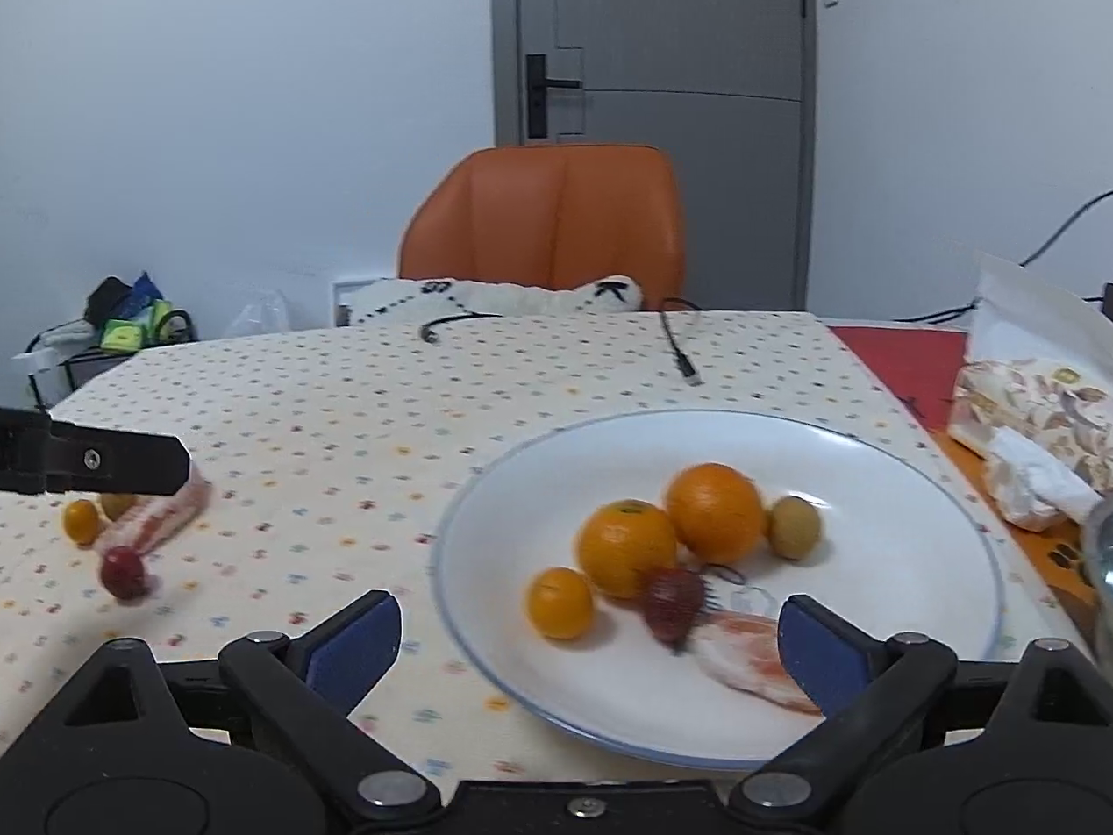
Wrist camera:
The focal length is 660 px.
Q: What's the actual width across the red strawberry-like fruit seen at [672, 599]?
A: It's about 2.1 centimetres across.
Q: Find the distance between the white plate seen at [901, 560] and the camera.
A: Maybe 24.5 centimetres.
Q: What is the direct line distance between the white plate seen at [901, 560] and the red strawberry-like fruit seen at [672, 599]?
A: About 10.3 centimetres, straight-line.
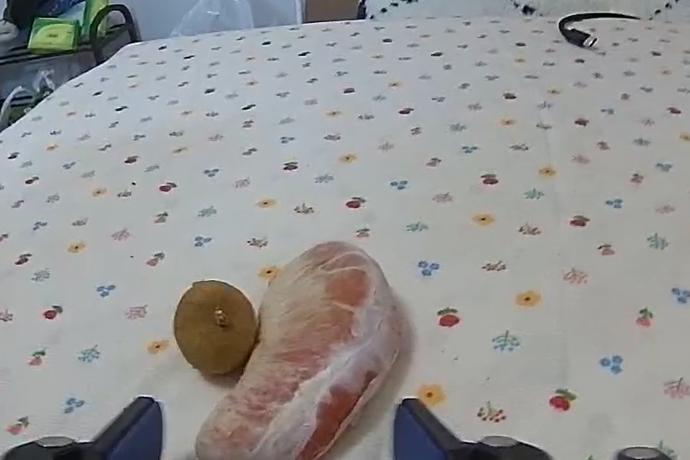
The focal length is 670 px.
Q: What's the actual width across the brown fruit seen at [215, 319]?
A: It's about 2.6 centimetres across.
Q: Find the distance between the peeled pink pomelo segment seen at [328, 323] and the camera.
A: Maybe 18.1 centimetres.
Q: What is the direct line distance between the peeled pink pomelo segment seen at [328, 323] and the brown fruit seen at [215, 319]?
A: About 3.3 centimetres, straight-line.
